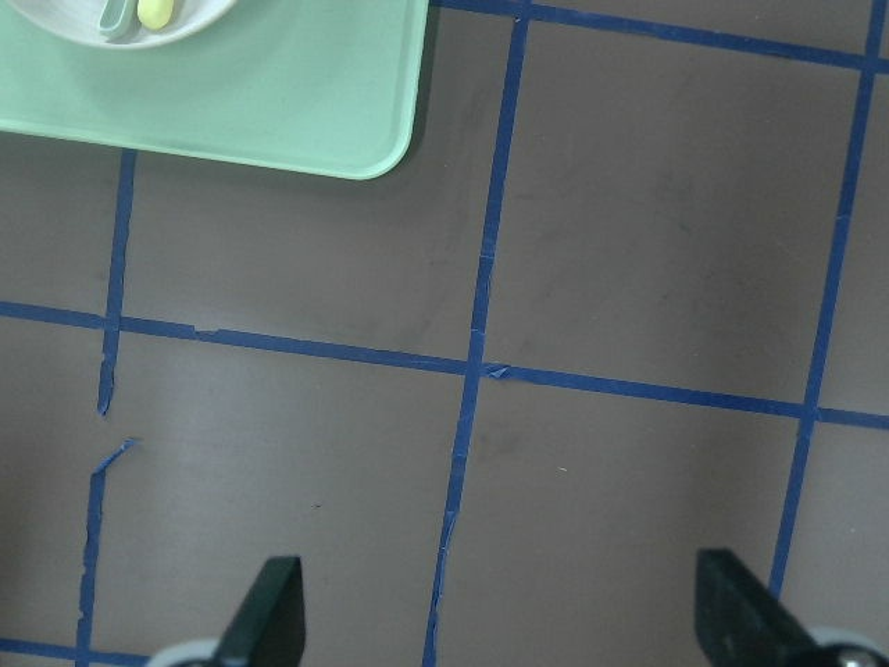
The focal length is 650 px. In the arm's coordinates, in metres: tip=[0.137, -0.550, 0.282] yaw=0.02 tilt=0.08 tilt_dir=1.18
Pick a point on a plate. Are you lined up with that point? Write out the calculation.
Plate: pixel (72, 20)
Going straight down, the gripper lands at: (455, 407)
Error right in the image ~ -0.240 m
Error up in the image ~ 0.261 m
Image right, in the arm's axes = (cos(yaw), sin(yaw)) = (cos(0.02), sin(0.02)) = (1.000, 0.020)
Image up, in the arm's axes = (-sin(yaw), cos(yaw)) = (-0.020, 1.000)
Move = error right * image right + error up * image up = -0.240 * (1.000, 0.020) + 0.261 * (-0.020, 1.000) = (-0.245, 0.256) m
New position = tip + move = (0.137, -0.550) + (-0.245, 0.256) = (-0.108, -0.294) m
Length of the move = sqrt((-0.245)**2 + 0.256**2) = 0.354 m
Lined up (within 0.02 m)? 0.354 >= 0.02, so no
